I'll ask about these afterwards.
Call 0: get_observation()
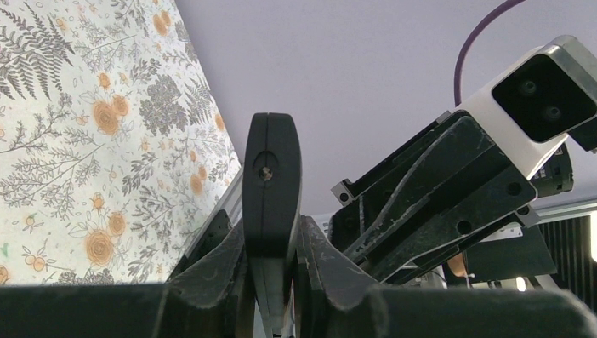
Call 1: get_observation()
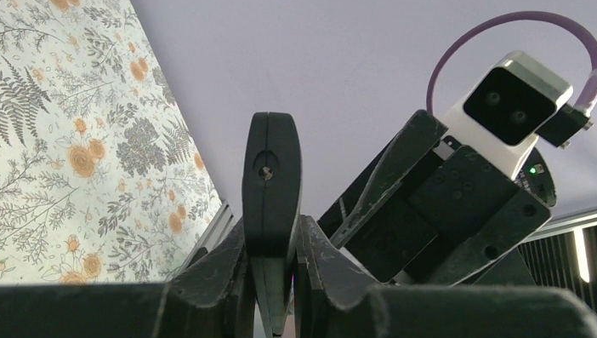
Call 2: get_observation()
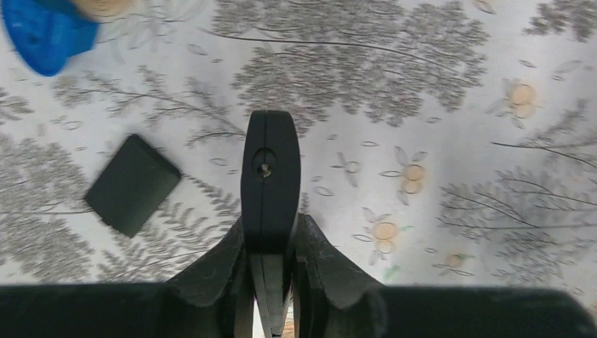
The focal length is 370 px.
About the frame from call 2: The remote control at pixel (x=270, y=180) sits 8.5 cm from the camera.
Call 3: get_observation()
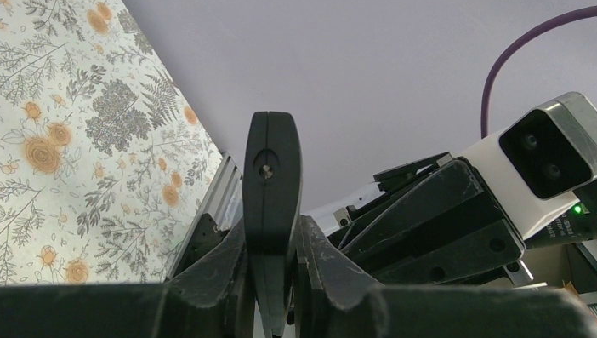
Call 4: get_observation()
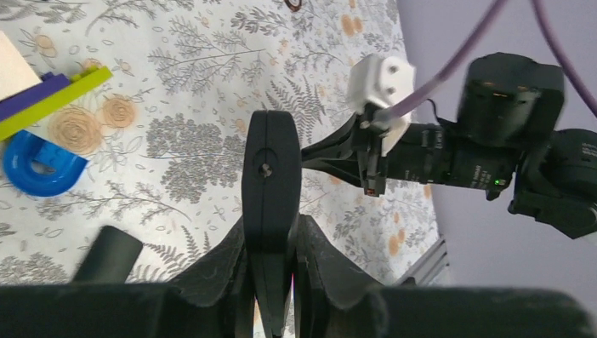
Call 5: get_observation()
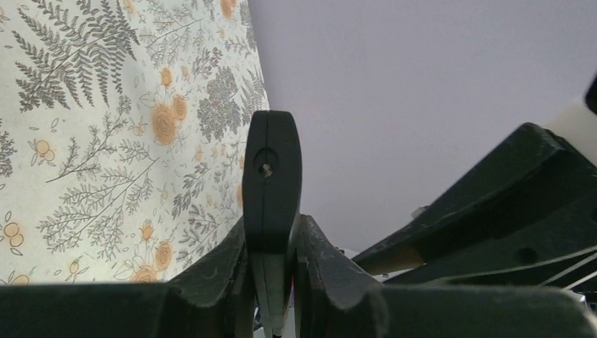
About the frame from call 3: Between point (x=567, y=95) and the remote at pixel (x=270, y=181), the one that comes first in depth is the remote at pixel (x=270, y=181).
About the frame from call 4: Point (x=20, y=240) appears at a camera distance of 24.9 cm.
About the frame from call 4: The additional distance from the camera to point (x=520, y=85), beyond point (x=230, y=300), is 20.6 cm.
